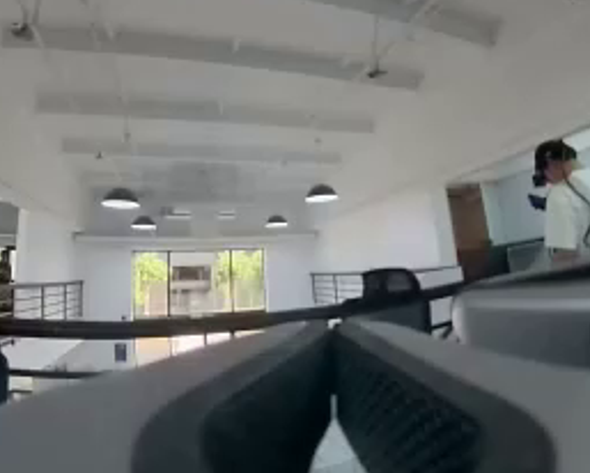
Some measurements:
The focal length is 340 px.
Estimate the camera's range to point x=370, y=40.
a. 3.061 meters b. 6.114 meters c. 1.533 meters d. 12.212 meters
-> a.
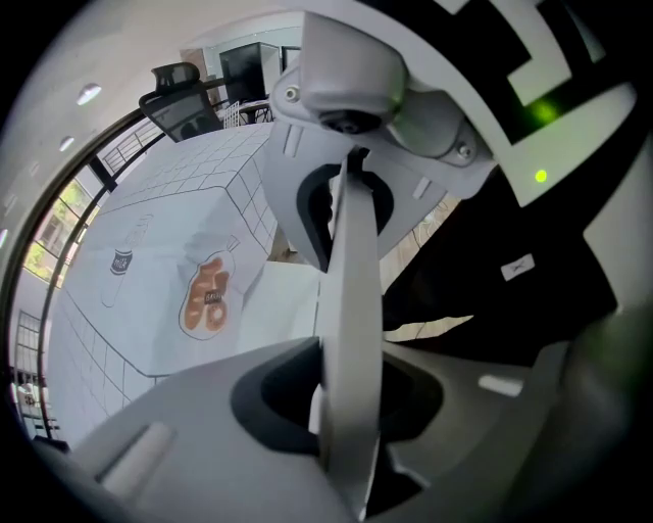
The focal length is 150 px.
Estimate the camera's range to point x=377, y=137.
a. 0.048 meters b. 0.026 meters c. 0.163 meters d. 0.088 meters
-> a.
